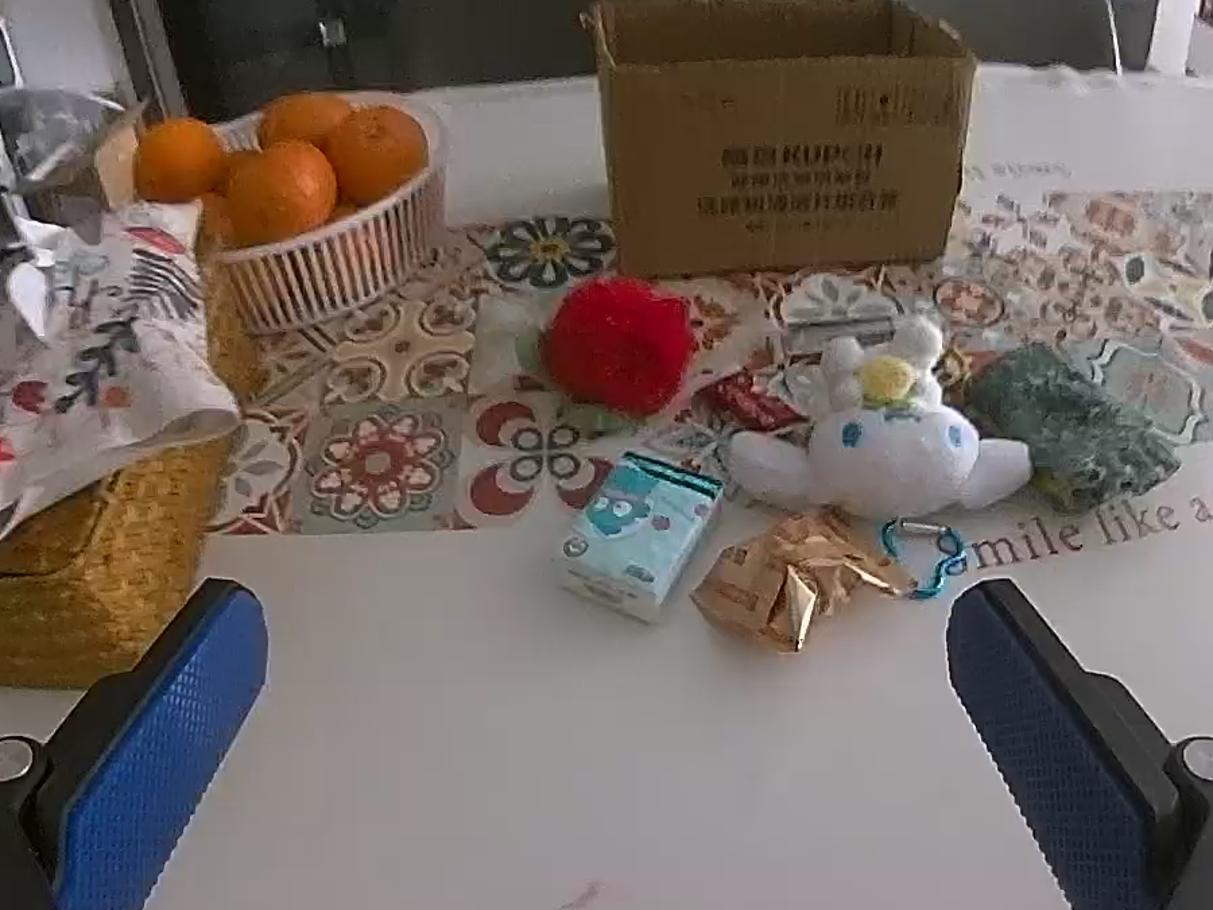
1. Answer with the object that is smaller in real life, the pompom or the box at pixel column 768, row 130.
pompom
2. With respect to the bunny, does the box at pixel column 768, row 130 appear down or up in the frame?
up
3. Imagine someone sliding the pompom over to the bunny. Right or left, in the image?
right
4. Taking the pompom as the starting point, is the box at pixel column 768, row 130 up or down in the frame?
up
